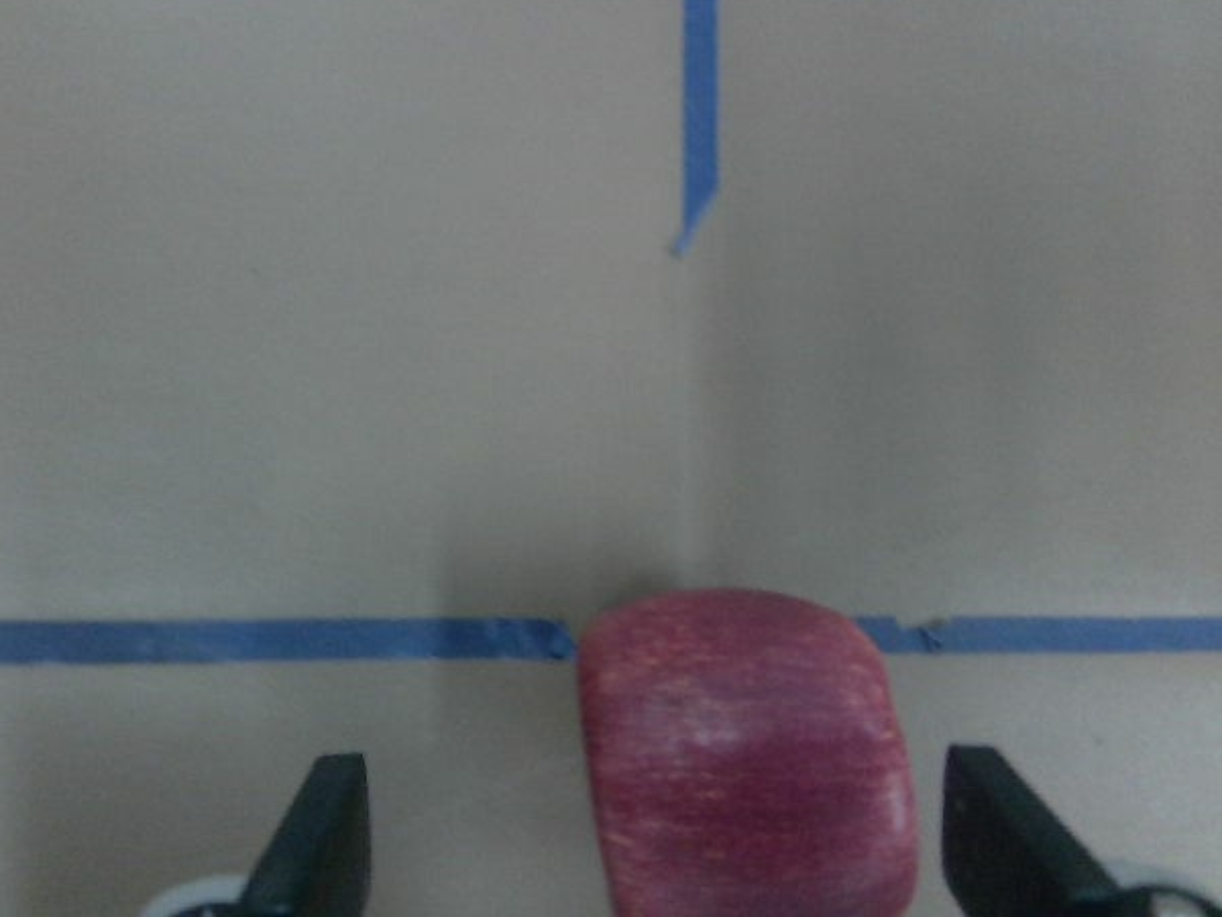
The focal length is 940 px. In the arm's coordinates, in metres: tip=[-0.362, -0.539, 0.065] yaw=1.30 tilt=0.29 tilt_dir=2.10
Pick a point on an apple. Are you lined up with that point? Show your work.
Apple: at (748, 765)
Spot straight below the gripper: (607, 731)
Error right in the picture ≈ 0.024 m
Error up in the picture ≈ -0.005 m
Picture right, in the arm's axes = (cos(yaw), sin(yaw)) = (cos(1.30), sin(1.30)) = (0.267, 0.964)
Picture up, in the arm's axes = (-sin(yaw), cos(yaw)) = (-0.964, 0.267)
Move = error right × picture right + error up × picture up = 0.024 × (0.267, 0.964) + (-0.005) × (-0.964, 0.267) = (0.011, 0.022) m
New position = tip + move = (-0.362, -0.539) + (0.011, 0.022) = (-0.351, -0.517) m
Length of the move = √(0.011² + 0.022²) = 0.025 m
Lined up (within 0.02 m)? 0.025 ≥ 0.02, so no
